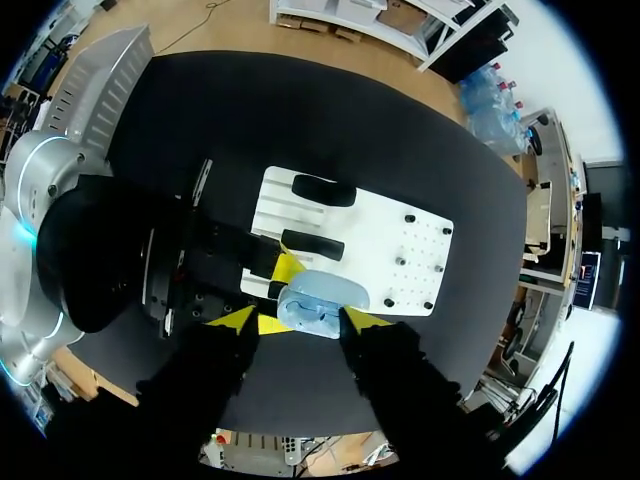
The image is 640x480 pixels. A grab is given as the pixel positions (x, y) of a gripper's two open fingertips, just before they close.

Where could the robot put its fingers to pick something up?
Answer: [[315, 213], [324, 173]]

